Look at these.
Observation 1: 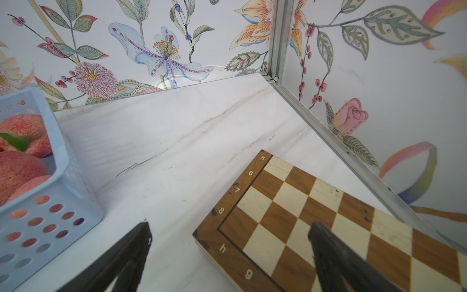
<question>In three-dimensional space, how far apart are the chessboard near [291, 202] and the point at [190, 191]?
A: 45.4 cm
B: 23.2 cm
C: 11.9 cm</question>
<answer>C</answer>
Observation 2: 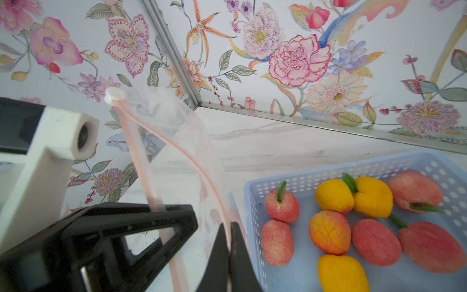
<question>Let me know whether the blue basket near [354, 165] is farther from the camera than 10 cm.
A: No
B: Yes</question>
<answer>B</answer>
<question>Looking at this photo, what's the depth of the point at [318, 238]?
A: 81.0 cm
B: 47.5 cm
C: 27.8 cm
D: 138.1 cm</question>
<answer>C</answer>
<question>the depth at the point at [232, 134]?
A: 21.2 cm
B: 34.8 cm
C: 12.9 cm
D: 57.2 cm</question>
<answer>D</answer>
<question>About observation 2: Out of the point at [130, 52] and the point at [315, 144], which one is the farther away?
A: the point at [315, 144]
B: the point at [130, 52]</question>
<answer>B</answer>
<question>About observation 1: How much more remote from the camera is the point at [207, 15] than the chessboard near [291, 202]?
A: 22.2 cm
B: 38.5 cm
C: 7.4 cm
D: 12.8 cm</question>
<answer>A</answer>
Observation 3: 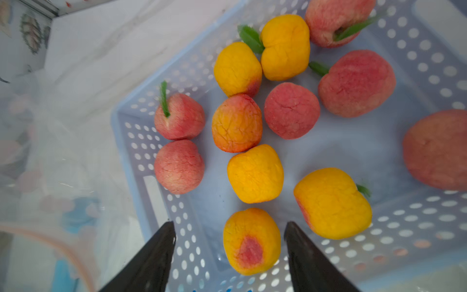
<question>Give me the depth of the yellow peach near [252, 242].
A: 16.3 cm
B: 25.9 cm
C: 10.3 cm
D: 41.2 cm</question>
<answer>A</answer>
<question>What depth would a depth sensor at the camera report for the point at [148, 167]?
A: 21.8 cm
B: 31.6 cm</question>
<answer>A</answer>
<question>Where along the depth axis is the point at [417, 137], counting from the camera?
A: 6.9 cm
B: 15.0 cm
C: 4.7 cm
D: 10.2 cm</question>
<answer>B</answer>
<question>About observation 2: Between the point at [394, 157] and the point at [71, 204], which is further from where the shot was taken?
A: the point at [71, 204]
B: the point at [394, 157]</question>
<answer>A</answer>
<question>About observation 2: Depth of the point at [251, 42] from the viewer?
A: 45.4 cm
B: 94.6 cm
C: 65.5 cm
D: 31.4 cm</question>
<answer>A</answer>
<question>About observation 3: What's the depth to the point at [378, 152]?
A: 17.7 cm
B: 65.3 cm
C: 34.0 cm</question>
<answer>A</answer>
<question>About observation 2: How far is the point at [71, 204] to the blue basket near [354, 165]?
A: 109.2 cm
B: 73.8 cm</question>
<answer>B</answer>
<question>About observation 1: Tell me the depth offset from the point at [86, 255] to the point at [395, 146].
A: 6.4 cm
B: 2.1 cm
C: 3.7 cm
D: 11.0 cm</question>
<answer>A</answer>
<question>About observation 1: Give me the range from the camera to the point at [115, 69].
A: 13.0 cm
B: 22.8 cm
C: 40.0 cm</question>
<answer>C</answer>
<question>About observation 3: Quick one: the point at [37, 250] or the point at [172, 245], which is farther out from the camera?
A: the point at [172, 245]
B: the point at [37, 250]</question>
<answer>B</answer>
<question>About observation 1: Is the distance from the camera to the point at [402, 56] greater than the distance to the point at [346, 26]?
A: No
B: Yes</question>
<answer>A</answer>
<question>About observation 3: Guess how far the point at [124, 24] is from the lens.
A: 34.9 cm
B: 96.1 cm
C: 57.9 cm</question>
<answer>A</answer>
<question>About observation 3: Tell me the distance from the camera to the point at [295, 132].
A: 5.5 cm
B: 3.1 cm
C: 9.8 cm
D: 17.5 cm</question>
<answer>D</answer>
